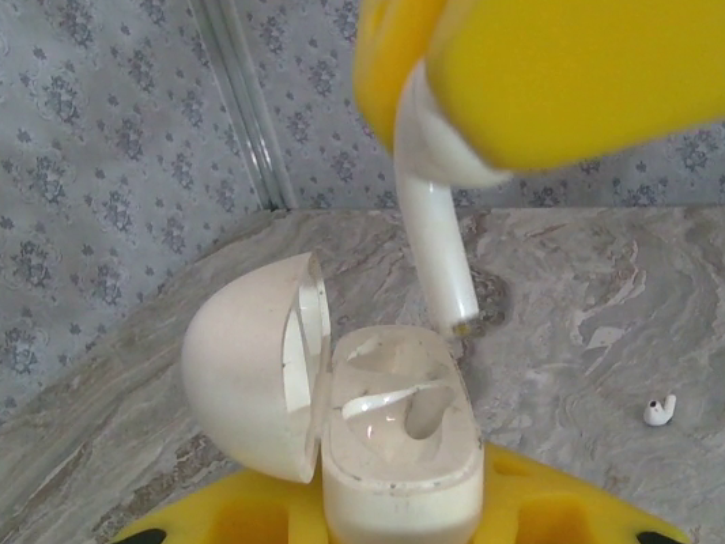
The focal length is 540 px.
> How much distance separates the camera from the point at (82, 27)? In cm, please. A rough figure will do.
58 cm
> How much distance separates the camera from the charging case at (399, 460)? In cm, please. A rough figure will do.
6 cm
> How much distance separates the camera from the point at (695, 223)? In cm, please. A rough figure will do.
53 cm
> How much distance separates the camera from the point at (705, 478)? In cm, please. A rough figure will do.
30 cm
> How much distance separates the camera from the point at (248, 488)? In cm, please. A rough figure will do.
7 cm
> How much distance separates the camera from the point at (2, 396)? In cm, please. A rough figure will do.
51 cm
